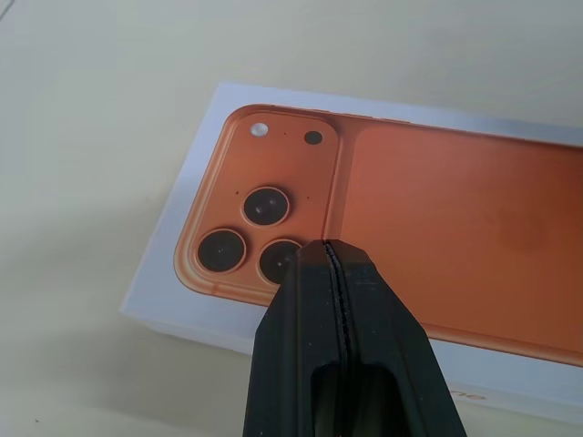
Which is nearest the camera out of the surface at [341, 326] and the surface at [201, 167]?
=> Between the surface at [201, 167] and the surface at [341, 326], the nearer to the camera turns out to be the surface at [341, 326].
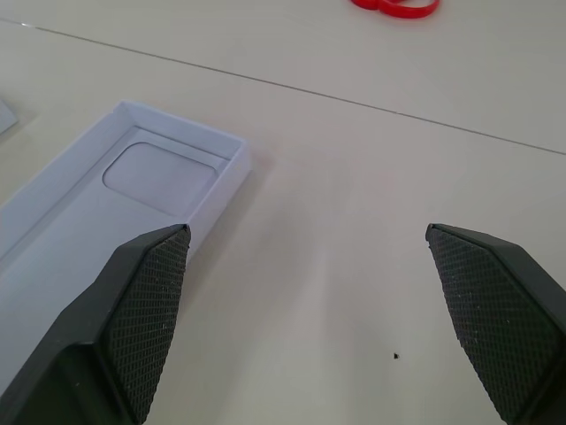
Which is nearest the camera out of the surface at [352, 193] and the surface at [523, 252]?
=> Between the surface at [523, 252] and the surface at [352, 193], the nearer to the camera turns out to be the surface at [523, 252].
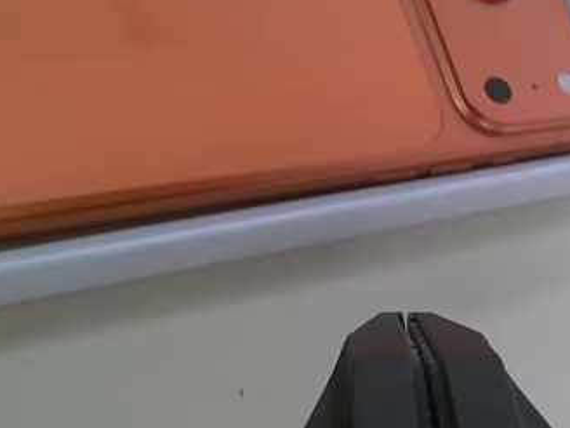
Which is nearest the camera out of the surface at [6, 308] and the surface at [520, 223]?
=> Between the surface at [520, 223] and the surface at [6, 308], the nearer to the camera turns out to be the surface at [6, 308].
